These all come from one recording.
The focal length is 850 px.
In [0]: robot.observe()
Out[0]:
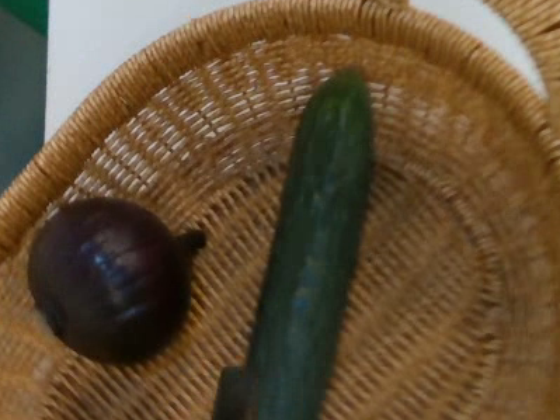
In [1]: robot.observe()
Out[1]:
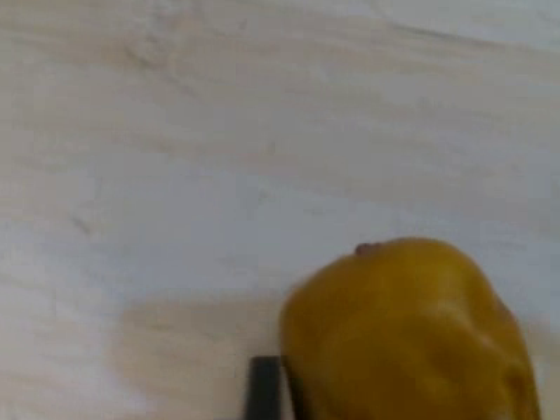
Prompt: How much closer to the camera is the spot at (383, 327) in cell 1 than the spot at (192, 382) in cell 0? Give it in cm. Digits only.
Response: 24.3

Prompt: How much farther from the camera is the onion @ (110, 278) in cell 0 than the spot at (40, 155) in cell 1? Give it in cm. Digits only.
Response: 13.3

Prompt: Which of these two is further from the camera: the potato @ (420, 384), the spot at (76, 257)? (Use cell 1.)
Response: spot at (76, 257)

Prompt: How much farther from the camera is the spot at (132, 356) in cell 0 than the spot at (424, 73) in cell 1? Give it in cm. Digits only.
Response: 15.5

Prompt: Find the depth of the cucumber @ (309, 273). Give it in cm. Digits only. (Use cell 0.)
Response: 36.3

